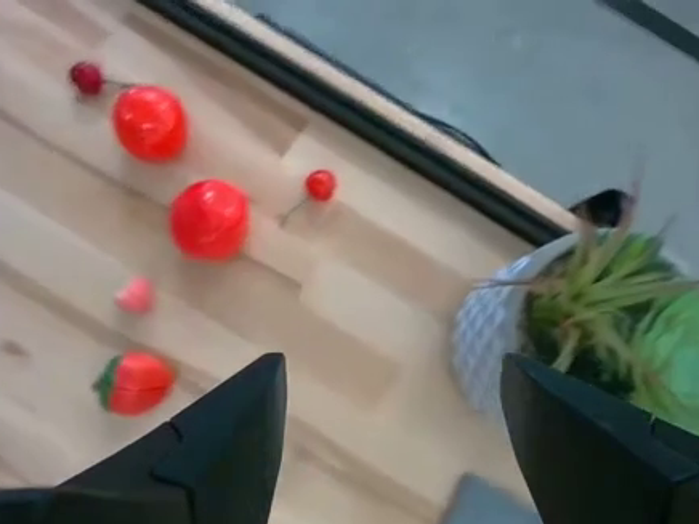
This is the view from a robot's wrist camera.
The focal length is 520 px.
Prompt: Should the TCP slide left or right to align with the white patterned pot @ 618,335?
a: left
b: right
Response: b

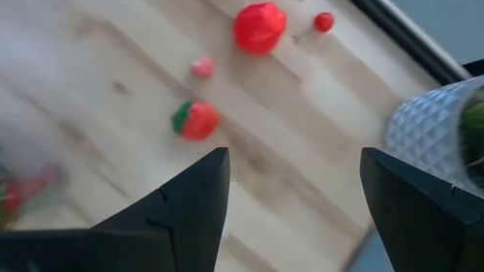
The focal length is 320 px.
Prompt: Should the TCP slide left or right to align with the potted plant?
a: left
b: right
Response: b

